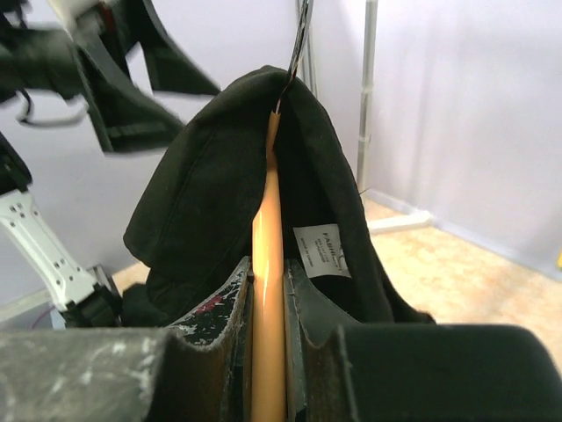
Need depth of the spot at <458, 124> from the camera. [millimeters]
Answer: Roughly 757 millimeters from the viewpoint.
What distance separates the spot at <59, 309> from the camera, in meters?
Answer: Looks like 0.543 meters.
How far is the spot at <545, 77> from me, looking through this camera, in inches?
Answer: Its depth is about 23.5 inches.
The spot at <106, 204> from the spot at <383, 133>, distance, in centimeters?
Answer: Just about 74.1 centimeters.
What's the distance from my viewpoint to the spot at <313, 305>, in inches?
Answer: It's 3.5 inches away.
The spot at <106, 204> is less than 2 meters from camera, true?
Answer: Yes.
